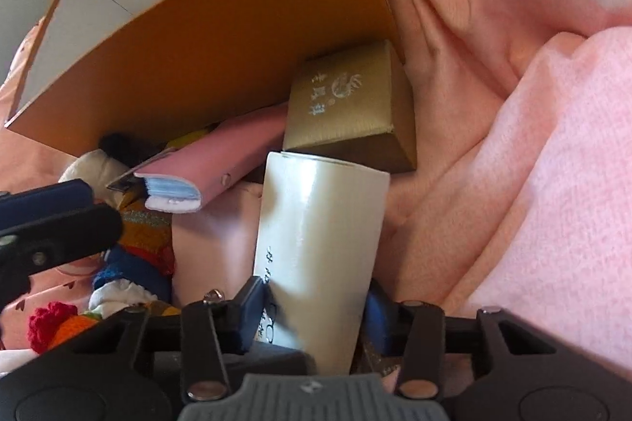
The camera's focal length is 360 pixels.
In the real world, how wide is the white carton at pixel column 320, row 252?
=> 4 cm.
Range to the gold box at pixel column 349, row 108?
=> 17 cm.
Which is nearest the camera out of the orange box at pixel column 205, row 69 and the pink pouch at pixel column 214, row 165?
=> The pink pouch.
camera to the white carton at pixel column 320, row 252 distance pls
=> 11 cm.
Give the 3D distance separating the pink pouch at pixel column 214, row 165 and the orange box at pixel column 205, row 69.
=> 7 cm.
